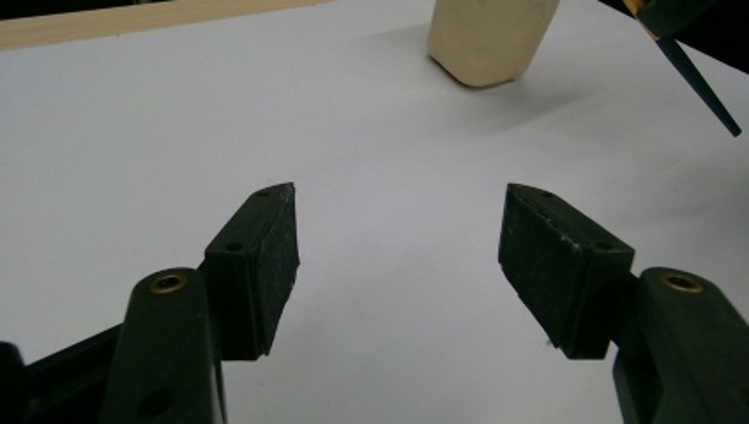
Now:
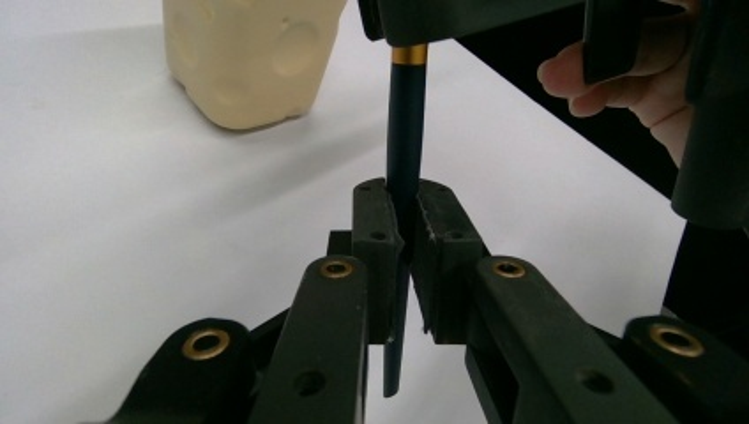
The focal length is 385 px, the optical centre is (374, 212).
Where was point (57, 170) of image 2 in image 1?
[382, 107]
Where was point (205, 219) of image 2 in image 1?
[468, 138]
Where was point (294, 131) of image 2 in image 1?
[512, 90]
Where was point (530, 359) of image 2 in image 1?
on the gripper
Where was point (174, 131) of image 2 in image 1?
[436, 88]
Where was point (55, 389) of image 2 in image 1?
[414, 207]
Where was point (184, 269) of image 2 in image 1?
[463, 162]
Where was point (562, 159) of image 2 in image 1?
out of view
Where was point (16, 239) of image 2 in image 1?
[375, 139]
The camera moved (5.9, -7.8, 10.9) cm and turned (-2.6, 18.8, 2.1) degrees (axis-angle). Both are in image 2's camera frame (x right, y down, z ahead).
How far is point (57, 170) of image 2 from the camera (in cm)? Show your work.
In image 1: (382, 107)
Lens distortion: small
Without the rotation = (382, 107) rotated by (2.6, -18.8, -2.1) degrees = (246, 84)
Shift in x = 246 - 57 = 189 px
Pixels from centre = 246 - 374 = -128 px
Depth = (focal length × move right - pixels from centre × move ahead) / shift = (385 × 5.9 - (-128) × 10.9) / 189 = (2271.5 - (-1395.2)) / 189 = 3666.7 / 189 = 19.4 cm
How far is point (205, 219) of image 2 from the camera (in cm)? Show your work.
In image 1: (468, 138)
Lens distortion: small
Without the rotation = (468, 138) rotated by (2.6, -18.8, -2.1) degrees = (337, 121)
Shift in x = 337 - 205 = 132 px
Pixels from centre = 337 - 374 = -37 px
Depth = (focal length × move right - pixels from centre × move ahead) / shift = (385 × 5.9 - (-37) × 10.9) / 132 = (2271.5 - (-403.3)) / 132 = 2674.8 / 132 = 20.3 cm
